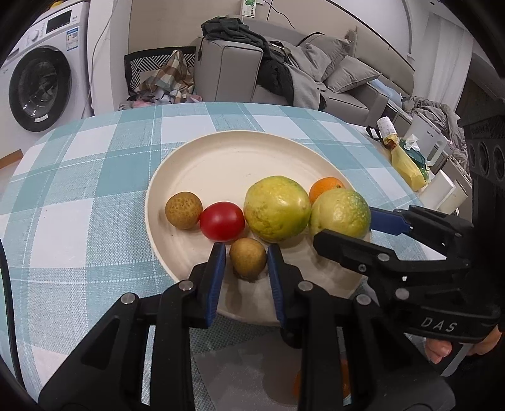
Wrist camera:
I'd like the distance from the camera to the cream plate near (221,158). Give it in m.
Maybe 0.237 m.
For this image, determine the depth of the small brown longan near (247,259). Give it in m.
It's roughly 0.134 m from the lens.
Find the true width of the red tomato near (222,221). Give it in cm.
Approximately 3.7 cm.
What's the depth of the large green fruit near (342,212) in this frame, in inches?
About 5.9 in.
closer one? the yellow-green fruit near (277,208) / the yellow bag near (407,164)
The yellow-green fruit is closest.
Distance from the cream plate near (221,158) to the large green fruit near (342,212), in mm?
Roughly 156 mm.
